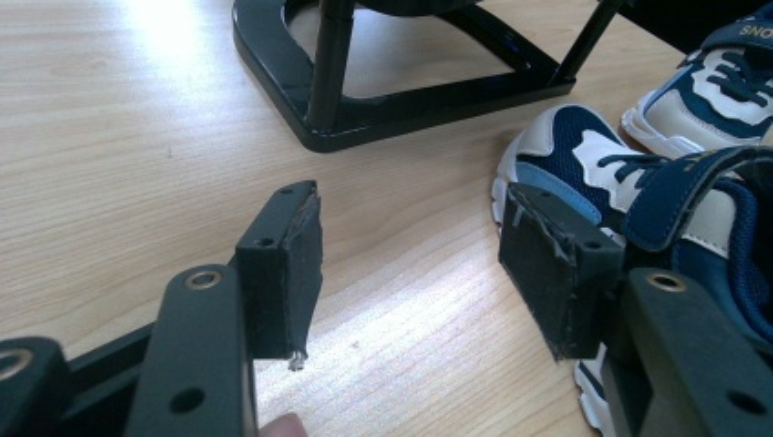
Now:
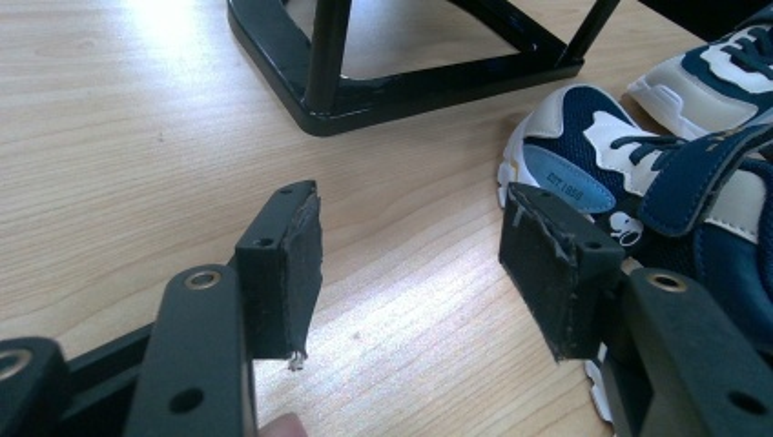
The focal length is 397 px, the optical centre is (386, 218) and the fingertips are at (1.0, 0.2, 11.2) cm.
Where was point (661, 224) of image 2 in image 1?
[642, 239]
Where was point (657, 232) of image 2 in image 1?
[638, 246]
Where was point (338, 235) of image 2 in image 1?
[338, 248]
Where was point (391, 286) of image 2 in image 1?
[388, 297]
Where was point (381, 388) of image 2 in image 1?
[379, 395]
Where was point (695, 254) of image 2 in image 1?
[673, 267]
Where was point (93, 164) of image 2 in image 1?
[106, 179]
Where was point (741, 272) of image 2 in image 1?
[714, 285]
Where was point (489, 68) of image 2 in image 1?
[485, 85]
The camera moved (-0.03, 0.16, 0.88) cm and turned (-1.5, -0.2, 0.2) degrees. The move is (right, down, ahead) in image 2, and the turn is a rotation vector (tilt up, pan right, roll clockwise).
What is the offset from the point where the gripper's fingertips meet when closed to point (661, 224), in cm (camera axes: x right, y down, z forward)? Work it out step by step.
Same point in image 1: (642, 239)
Lens distortion: small
Corrected for the turn = (642, 239) rotated by (1.5, 0.2, -0.2) degrees = (644, 228)
Parallax in x = 644 - 661 = -17 px
Pixels from centre = 644 - 386 = 258 px
Depth = (focal length * move right - pixels from centre * move ahead) / parallax = (397 * (-0.03) - 258 * 0.88) / (-17) = (-11.91 - 227.04) / (-17) = -238.95 / (-17) = 14.1 cm
Right of the camera = (x - centre x) * depth / focal length = (661 - 386) * 14.1 / 397 = 9.8 cm
Down from the camera = (y - centre y) * depth / focal length = (224 - 218) * 14.1 / 397 = 0.2 cm
Offset = (right, down, depth) - fingertips = (9.8, 0.2, 14.1) - (1.0, 0.2, 11.2) = (8.8, 0.0, 2.9) cm
Would the fingertips close on that exact spot? no
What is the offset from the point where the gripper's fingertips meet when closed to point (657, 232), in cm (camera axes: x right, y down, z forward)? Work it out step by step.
Same point in image 1: (638, 246)
Lens distortion: small
Corrected for the turn = (638, 246) rotated by (1.5, 0.2, -0.2) degrees = (640, 235)
Parallax in x = 640 - 657 = -17 px
Pixels from centre = 640 - 386 = 254 px
Depth = (focal length * move right - pixels from centre * move ahead) / parallax = (397 * (-0.03) - 254 * 0.88) / (-17) = (-11.91 - 223.52) / (-17) = -235.43 / (-17) = 13.8 cm
Right of the camera = (x - centre x) * depth / focal length = (657 - 386) * 13.8 / 397 = 9.4 cm
Down from the camera = (y - centre y) * depth / focal length = (232 - 218) * 13.8 / 397 = 0.5 cm
Offset = (right, down, depth) - fingertips = (9.4, 0.5, 13.8) - (1.0, 0.2, 11.2) = (8.4, 0.3, 2.6) cm
Would the fingertips close on that exact spot? no
